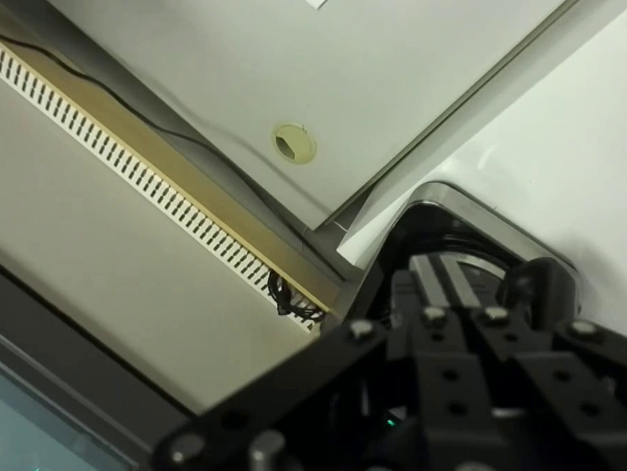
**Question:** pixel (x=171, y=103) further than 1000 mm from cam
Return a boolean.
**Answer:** false

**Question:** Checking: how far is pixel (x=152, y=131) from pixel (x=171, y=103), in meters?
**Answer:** Estimated: 0.100 m.

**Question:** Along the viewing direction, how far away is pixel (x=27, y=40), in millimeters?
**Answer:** Its depth is about 771 mm.

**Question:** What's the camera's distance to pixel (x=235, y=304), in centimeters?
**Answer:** 73.1 cm, roughly.

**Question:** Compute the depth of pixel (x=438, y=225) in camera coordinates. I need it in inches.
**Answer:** Looks like 20.0 in.

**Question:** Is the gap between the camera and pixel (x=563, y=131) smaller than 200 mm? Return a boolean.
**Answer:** false

